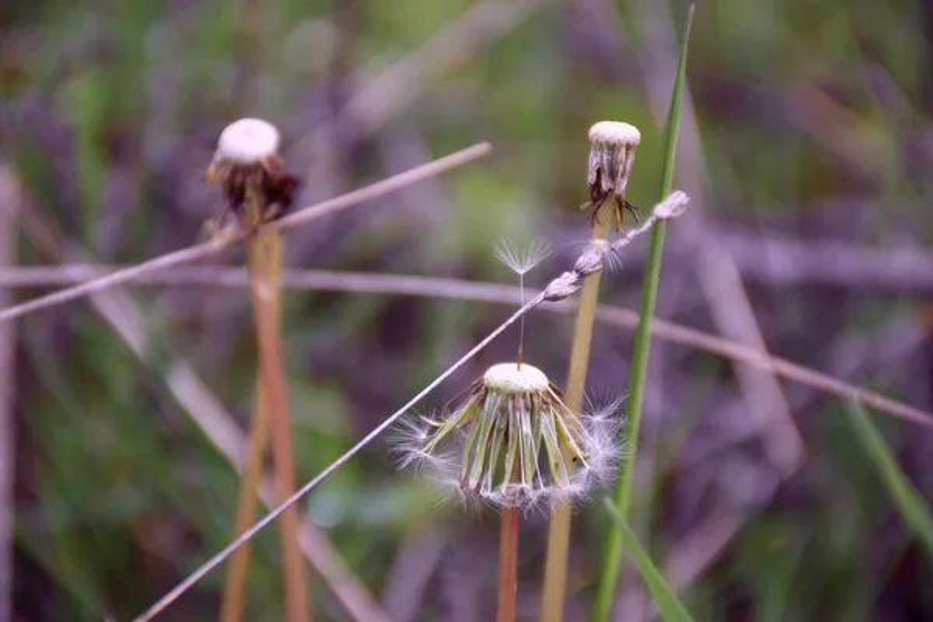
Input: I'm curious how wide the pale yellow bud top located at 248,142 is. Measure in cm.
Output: ~1.1 centimeters
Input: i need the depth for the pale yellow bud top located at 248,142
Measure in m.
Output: ~0.297 meters
